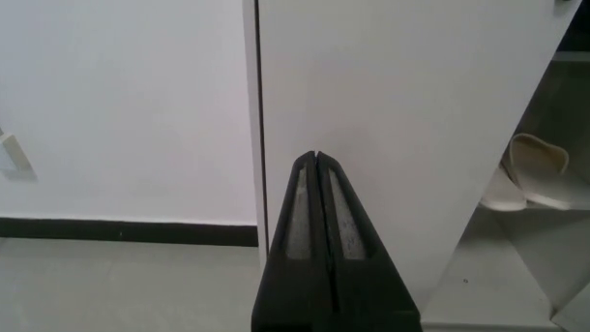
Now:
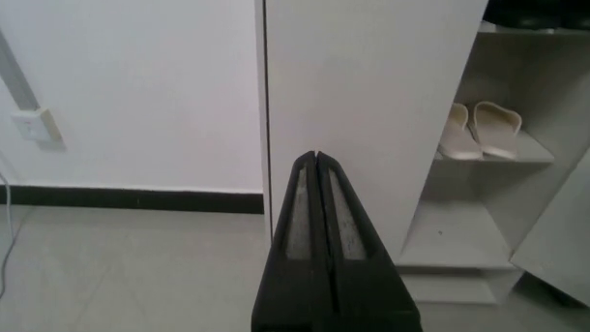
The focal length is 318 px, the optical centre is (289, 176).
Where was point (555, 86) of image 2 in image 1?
out of view
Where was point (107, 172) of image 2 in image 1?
[84, 203]
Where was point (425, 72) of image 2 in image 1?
[469, 116]
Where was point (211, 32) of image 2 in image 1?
[196, 49]
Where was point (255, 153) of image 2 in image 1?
[251, 184]
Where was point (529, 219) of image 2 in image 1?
[578, 274]
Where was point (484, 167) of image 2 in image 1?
hidden
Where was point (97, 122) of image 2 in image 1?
[69, 149]
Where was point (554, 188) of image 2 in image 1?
out of view
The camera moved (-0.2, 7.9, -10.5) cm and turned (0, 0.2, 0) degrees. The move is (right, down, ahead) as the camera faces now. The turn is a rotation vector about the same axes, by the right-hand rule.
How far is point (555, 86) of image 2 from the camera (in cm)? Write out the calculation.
Match in image 1: out of view, so can't triangulate
Estimated depth: about 58.5 cm
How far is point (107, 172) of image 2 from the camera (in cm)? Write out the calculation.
Match in image 1: (84, 203)
Lens distortion: small
Corrected for the turn = (84, 203) rotated by (0, -0.2, 0) degrees = (82, 203)
Disparity in y = 203 - 172 = 31 px
Pixels from centre = 203 - 176 = 27 px
Depth = (focal length * move down - pixels from centre * move ahead) / disparity = (318 * 7.9 - 27 * (-10.5)) / 31 = (2512.2 - (-283.5)) / 31 = 2795.7 / 31 = 90.2 cm
